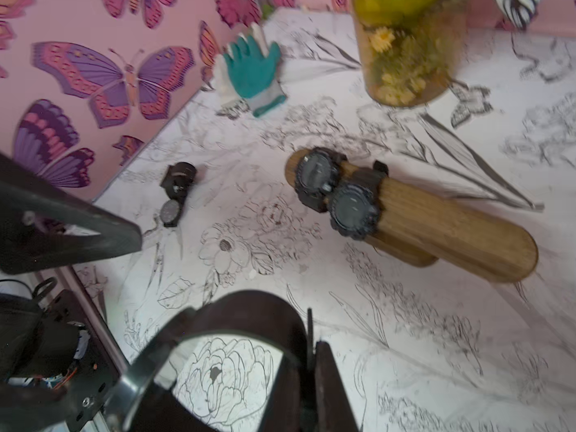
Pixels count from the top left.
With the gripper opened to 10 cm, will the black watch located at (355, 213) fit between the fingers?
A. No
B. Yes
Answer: B
